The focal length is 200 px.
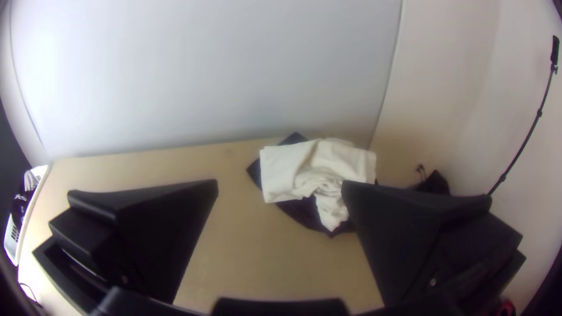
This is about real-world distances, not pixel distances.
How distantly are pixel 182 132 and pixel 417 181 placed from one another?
5.117ft

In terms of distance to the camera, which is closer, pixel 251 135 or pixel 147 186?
pixel 147 186

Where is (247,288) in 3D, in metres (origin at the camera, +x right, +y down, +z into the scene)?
(-0.059, 0.272, 0.275)

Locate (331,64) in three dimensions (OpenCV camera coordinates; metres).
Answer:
(0.165, -0.232, 0.623)

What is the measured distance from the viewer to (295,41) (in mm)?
559

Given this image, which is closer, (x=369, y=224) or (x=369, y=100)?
(x=369, y=224)

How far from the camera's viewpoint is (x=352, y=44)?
1.941 feet

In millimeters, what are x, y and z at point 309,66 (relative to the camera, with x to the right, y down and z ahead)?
(91, -217, 615)

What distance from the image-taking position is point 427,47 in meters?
0.62

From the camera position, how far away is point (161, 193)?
0.06m

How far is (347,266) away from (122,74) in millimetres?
812

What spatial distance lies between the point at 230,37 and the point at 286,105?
0.29 meters

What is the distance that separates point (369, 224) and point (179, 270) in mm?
85

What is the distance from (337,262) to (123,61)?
791mm

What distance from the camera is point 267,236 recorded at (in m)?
0.36

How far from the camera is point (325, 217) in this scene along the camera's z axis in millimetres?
355

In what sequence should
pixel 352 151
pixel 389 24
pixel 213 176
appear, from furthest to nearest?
pixel 389 24 → pixel 213 176 → pixel 352 151

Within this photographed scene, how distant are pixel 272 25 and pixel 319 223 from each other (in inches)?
20.62

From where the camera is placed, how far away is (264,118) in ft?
2.29

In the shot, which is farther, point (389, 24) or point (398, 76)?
point (398, 76)

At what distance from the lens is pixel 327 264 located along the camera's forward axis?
31.4 cm

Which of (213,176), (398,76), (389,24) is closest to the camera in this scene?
(213,176)

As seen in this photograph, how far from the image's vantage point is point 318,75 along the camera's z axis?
2.100 feet
